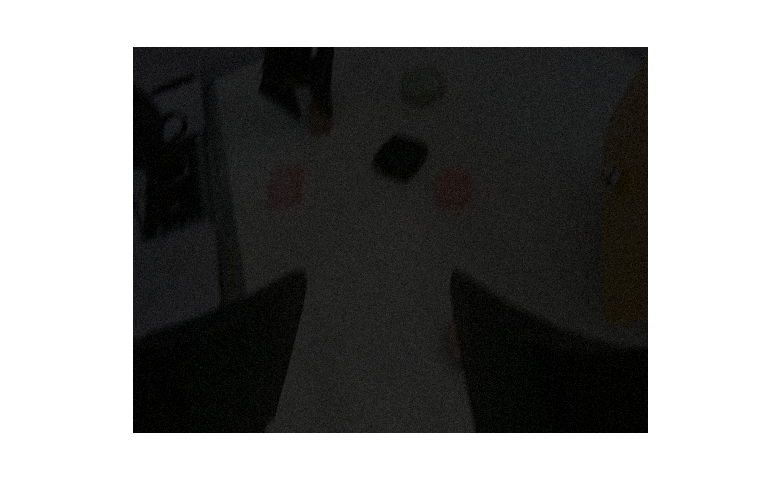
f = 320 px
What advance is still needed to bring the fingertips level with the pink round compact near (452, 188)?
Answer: Around 24.9 cm.
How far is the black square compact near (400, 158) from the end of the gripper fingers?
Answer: Around 34.8 cm.
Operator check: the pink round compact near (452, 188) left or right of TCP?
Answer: Right.
